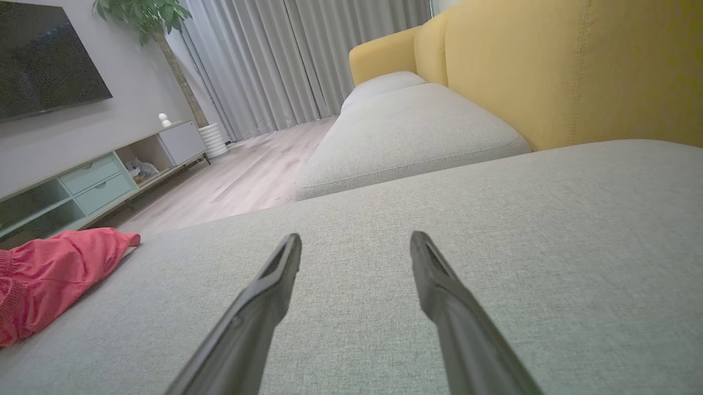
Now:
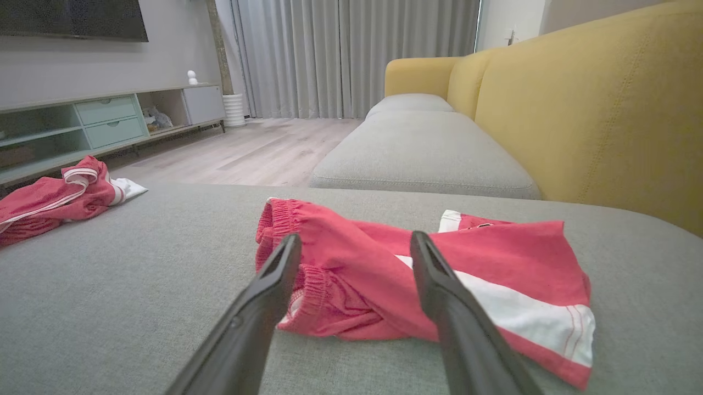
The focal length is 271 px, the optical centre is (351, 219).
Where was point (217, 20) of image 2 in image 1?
[173, 57]
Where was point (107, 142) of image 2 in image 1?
[100, 205]
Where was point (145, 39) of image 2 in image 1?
[109, 96]
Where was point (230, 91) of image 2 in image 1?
[205, 122]
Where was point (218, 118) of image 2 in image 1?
[200, 152]
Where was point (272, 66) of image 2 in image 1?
[238, 87]
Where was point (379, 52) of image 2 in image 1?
[338, 45]
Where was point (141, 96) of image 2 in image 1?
[120, 151]
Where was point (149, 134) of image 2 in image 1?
[138, 186]
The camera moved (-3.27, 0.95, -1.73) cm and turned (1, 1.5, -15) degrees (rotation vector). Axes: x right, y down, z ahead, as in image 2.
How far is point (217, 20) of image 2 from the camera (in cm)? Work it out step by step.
Same point in image 1: (173, 57)
Lens distortion: small
Corrected for the turn = (173, 57) rotated by (-1, -1.5, 15) degrees = (213, 19)
Parallax in x = 213 - 217 = -4 px, too small to triangulate
Estimated depth ~ 283.1 cm
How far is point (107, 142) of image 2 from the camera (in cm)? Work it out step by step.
Same point in image 1: (100, 205)
Lens distortion: too large to triangulate
Estimated depth ~ 180.4 cm
